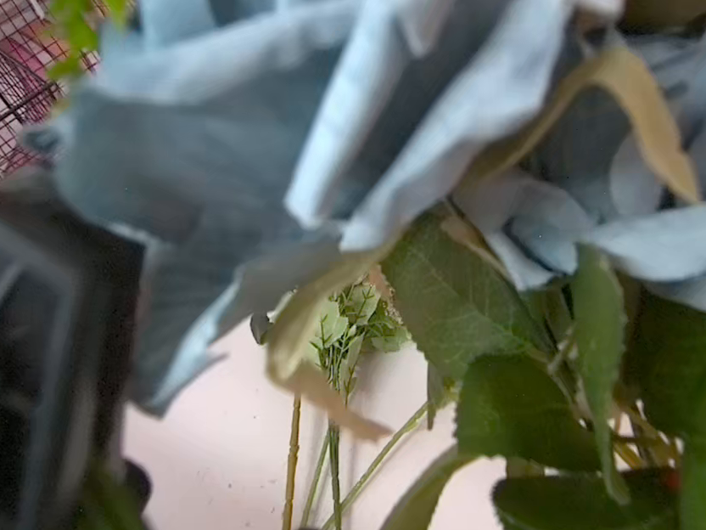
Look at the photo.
<question>Work out which of the surface at (x=356, y=470) and the surface at (x=33, y=292) is closer to the camera. Format: JSON</question>
<answer>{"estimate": "surface at (x=33, y=292)"}</answer>
<question>Give the 3D distance separating the surface at (x=33, y=292) and the surface at (x=356, y=470). Answer in inches. Format: JSON</question>
<answer>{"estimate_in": 18.6}</answer>
<question>i need the depth for the surface at (x=428, y=351)
Answer in inches. Format: JSON</question>
<answer>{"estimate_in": 4.1}</answer>
<question>Which has the larger depth value, the surface at (x=370, y=0) or the surface at (x=281, y=457)? Format: JSON</question>
<answer>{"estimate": "surface at (x=281, y=457)"}</answer>
<question>distance from the surface at (x=370, y=0) to the surface at (x=281, y=457) (inches)? Format: JSON</question>
<answer>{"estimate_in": 21.2}</answer>
